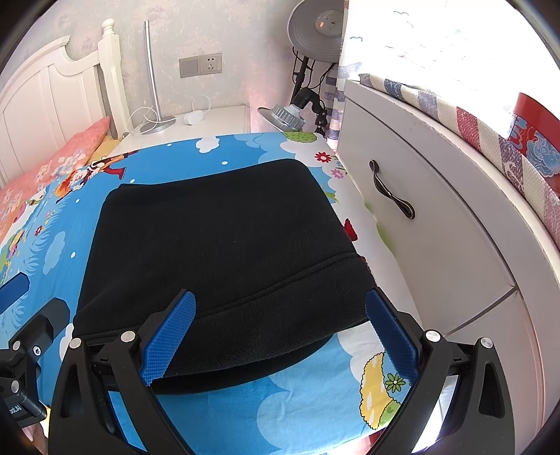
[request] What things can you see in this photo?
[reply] A folded black cloth on a colourful printed bed sheet, a white headboard, a wall socket, a clip-on lamp, a white cabinet and a red container.
[request] What's the as-the-crow-flies distance from the point at (x=391, y=165) to the bright blue cartoon-print bed sheet at (x=280, y=395) in cm? Roughly is fine.
[reply] Just about 31 cm.
[request] Depth estimate for the point at (x=142, y=114), please. [cm] Roughly is fine.
[reply] About 69 cm from the camera.
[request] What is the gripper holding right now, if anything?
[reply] It doesn't appear to be holding anything.
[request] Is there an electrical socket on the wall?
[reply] Yes, there is.
